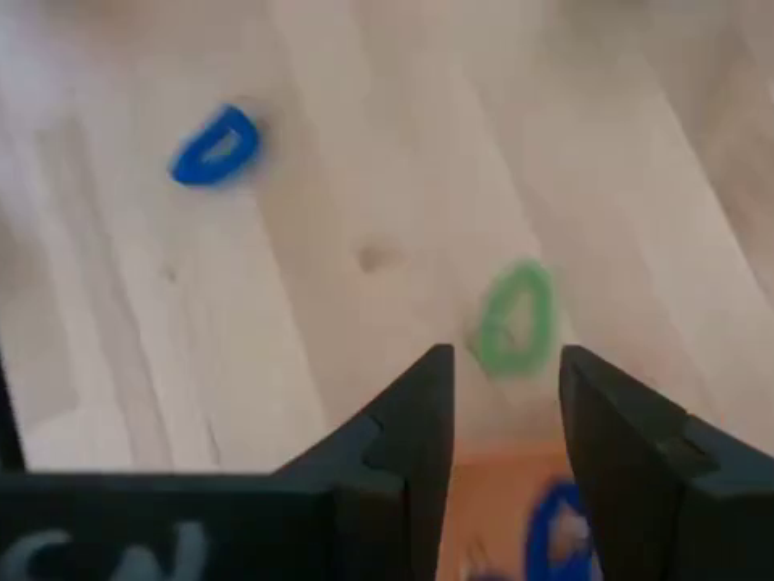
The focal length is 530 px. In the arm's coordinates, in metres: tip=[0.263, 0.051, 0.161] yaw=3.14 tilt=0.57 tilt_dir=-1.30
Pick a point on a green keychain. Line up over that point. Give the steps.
Green keychain: pixel (515, 317)
Spot straight below the gripper: (539, 384)
Offset right in the picture ≈ -0.012 m
Offset up in the picture ≈ 0.035 m
Picture right, in the arm's axes = (cos(yaw), sin(yaw)) = (cos(3.14), sin(3.14)) = (-1.000, 0.002)
Picture up, in the arm's axes = (-sin(yaw), cos(yaw)) = (-0.002, -1.000)
Move = offset right × picture right + offset up × picture up = -0.012 × (-1.000, 0.002) + 0.035 × (-0.002, -1.000) = (0.012, -0.035) m
Goal = tip + move = (0.263, 0.051) + (0.012, -0.035) = (0.275, 0.016) m
Distance to move = √(0.012² + (-0.035)²) = 0.037 m
Lined up already (within 0.02 m)? 0.037 ≥ 0.02, so no
